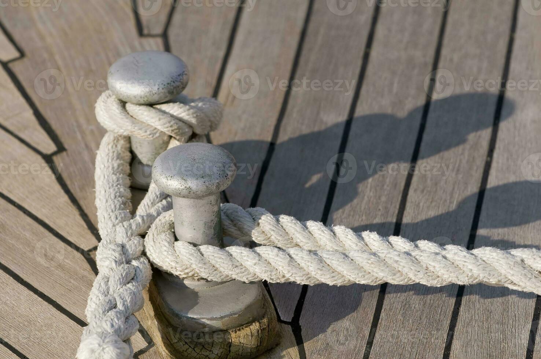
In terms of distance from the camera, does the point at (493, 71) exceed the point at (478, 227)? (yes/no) Yes.
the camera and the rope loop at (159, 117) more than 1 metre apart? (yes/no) No.
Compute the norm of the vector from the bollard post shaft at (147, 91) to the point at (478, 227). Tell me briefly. I'd say 0.31 metres.
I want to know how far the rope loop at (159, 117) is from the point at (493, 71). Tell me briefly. Around 0.37 metres, point to point.
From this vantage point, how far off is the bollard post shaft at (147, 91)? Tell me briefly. The bollard post shaft at (147, 91) sits about 0.71 metres away.
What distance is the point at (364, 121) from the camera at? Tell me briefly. Depth: 0.85 metres.
